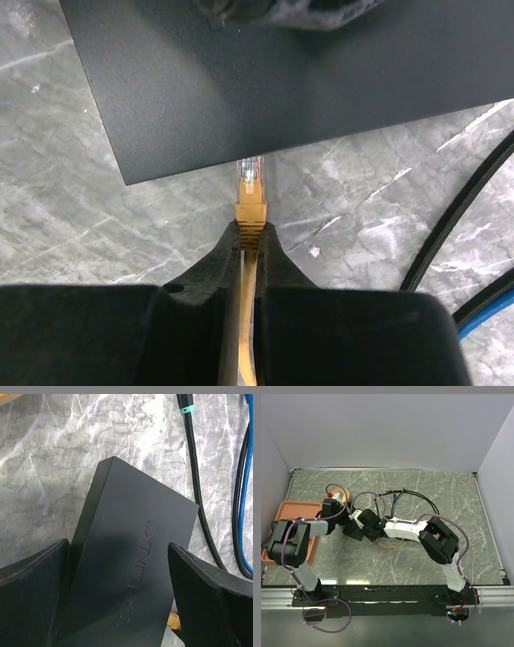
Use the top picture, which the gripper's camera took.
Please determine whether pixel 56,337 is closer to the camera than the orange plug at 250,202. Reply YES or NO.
YES

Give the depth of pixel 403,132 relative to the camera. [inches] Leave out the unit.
5.7

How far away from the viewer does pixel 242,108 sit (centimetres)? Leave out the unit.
11.1

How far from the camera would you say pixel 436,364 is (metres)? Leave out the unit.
0.029

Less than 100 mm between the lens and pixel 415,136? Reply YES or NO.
NO

